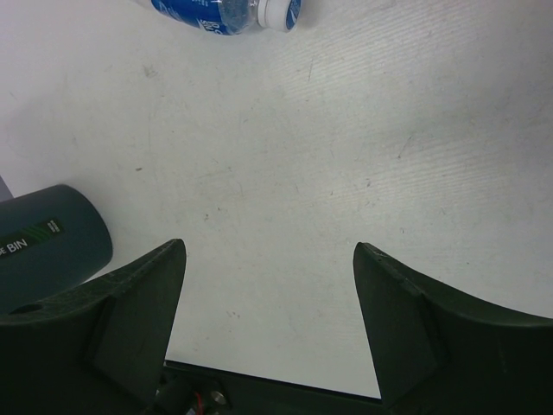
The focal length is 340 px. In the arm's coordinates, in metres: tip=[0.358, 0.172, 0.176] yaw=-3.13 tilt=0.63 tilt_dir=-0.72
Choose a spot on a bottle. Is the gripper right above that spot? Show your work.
Bottle: pixel (218, 16)
Where the gripper would land: (368, 148)
Offset right in the image ≈ -0.108 m
Offset up in the image ≈ 0.096 m
Image right, in the arm's axes = (cos(yaw), sin(yaw)) = (cos(-3.13), sin(-3.13)) = (-1.000, -0.012)
Image up, in the arm's axes = (-sin(yaw), cos(yaw)) = (0.012, -1.000)
Move = offset right * image right + offset up * image up = -0.108 * (-1.000, -0.012) + 0.096 * (0.012, -1.000) = (0.109, -0.095) m
New position = tip + move = (0.358, 0.172) + (0.109, -0.095) = (0.467, 0.077) m
Length of the move = sqrt(0.109^2 + (-0.095)^2) = 0.145 m
Lined up (within 0.02 m)? 0.145 >= 0.02, so no
